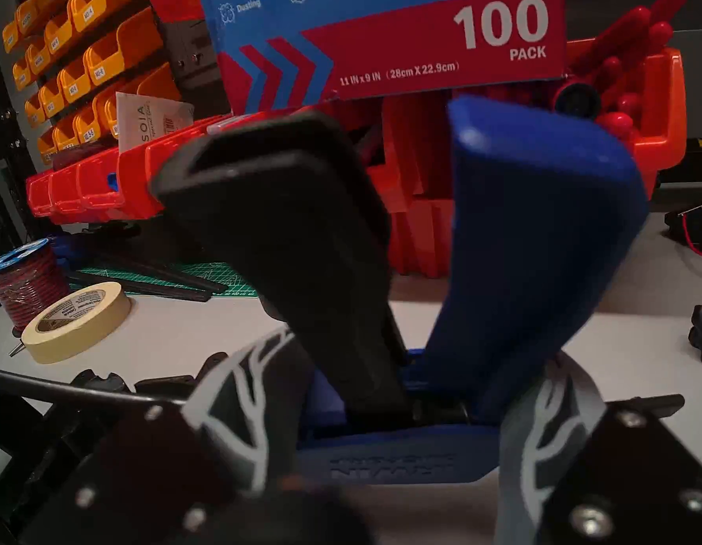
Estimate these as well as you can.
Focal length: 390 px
Estimate the distance between the camera and pixel (462, 290). -> 2.9 in.
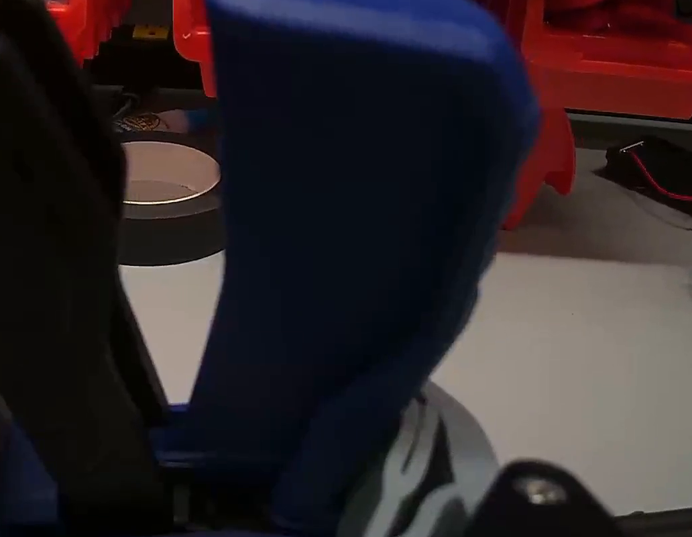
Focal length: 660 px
Estimate the distance between the camera and pixel (654, 344). -> 12.1 in.
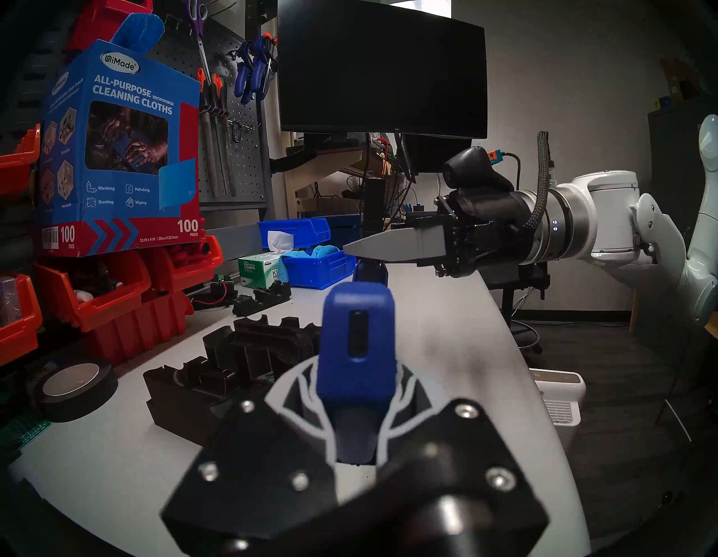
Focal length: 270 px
Estimate the distance between the camera and pixel (605, 414). -> 46.1 in.
